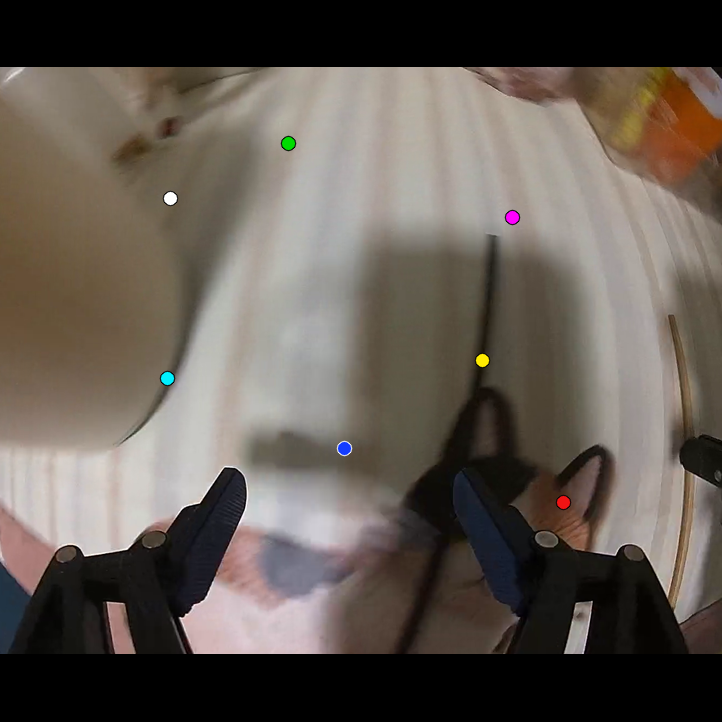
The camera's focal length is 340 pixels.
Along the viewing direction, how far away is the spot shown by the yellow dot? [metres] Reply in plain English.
Relative to the camera, the spot shown by the yellow dot sits at a depth of 0.147 m.
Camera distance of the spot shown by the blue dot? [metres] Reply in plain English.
The depth at the spot shown by the blue dot is 0.142 m.
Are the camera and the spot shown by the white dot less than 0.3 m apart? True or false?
True.
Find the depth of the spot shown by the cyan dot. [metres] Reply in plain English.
From where the picture was taken, the spot shown by the cyan dot is about 0.157 m away.
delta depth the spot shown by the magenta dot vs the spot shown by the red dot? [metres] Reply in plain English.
Behind the spot shown by the red dot, at a greater camera distance, sits the spot shown by the magenta dot, by 0.038 m.
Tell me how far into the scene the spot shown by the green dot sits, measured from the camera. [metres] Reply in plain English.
Measured from the camera, the spot shown by the green dot is 0.192 m away.
